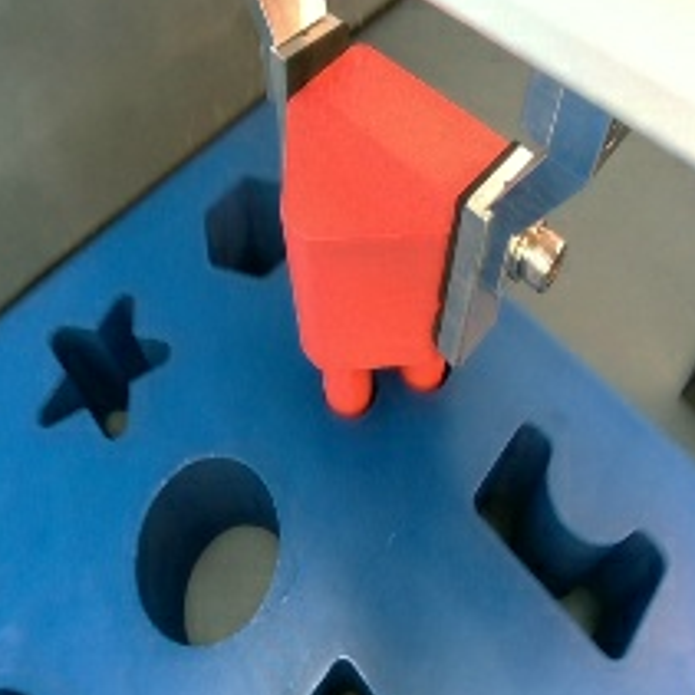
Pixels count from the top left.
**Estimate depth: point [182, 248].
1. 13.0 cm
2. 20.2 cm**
2. 20.2 cm

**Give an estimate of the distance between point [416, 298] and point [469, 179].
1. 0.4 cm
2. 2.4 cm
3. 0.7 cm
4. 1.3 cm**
2. 2.4 cm

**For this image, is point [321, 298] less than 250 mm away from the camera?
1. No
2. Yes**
2. Yes

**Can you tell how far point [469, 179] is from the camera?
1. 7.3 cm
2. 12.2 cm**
2. 12.2 cm

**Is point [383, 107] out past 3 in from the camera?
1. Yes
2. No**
1. Yes

